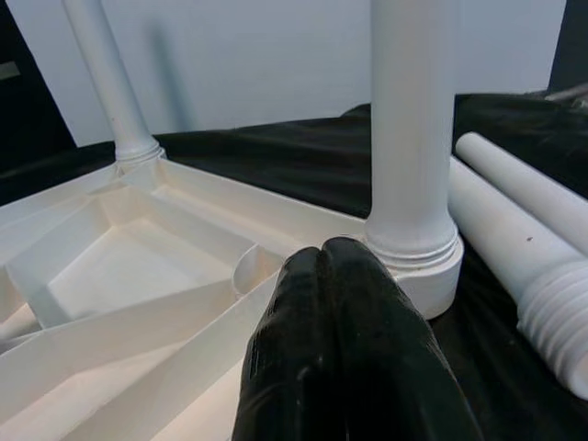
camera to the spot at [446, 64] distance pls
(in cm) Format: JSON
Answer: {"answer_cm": 15.5}
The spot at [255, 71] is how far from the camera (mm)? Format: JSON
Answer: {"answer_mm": 532}
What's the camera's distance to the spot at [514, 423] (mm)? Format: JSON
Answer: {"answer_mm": 152}
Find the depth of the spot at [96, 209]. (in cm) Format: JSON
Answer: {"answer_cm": 34.0}
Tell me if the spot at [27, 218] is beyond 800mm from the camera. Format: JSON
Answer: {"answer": false}
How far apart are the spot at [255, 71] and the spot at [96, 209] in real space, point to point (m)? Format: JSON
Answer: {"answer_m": 0.306}
